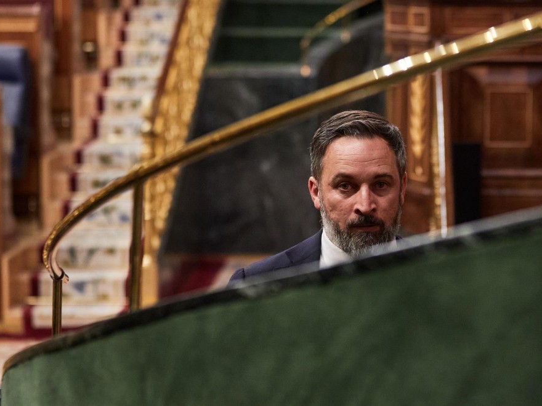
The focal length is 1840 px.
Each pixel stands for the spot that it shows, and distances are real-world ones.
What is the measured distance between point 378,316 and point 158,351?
0.57 m

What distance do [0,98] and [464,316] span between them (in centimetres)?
755

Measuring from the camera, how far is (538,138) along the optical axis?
9.10 meters

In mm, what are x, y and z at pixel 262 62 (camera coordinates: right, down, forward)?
(-76, -1197, 15617)

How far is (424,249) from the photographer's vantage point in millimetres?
2590

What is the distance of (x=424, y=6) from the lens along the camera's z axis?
930cm

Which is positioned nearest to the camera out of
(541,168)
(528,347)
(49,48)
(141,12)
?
(528,347)

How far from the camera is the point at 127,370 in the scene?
10.7 ft

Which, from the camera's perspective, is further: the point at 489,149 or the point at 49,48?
the point at 49,48

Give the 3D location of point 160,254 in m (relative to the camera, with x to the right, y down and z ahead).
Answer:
(-0.64, 0.30, 10.60)

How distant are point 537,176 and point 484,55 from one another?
19.6ft

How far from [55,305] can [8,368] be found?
1.17 meters

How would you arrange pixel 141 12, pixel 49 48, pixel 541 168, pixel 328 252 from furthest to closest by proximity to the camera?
pixel 141 12 > pixel 49 48 > pixel 541 168 > pixel 328 252

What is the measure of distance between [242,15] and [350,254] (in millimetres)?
12781

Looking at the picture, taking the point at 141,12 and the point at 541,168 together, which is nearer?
the point at 541,168

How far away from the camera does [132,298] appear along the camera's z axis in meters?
4.74

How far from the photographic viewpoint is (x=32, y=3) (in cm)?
1283

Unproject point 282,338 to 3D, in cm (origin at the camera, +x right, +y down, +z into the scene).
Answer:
(2, 21, 285)

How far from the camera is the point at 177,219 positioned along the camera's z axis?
42.8 ft

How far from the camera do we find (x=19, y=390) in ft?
13.4

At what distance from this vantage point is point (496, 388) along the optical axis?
2.63m

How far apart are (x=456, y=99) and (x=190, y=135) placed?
14.0 feet
